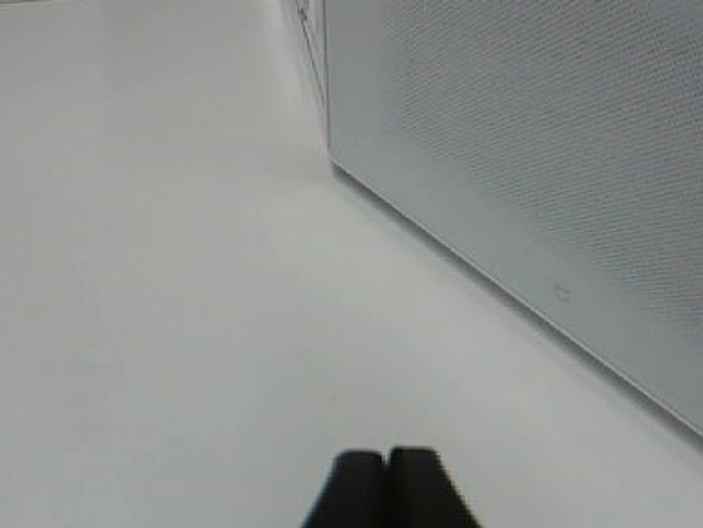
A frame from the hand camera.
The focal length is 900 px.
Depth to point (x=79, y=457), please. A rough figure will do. 41 centimeters.
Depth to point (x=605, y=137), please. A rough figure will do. 36 centimeters.
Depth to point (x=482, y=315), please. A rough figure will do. 46 centimeters.
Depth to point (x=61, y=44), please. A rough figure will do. 63 centimeters.
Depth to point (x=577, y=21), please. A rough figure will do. 34 centimeters.
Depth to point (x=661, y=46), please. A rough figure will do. 32 centimeters.
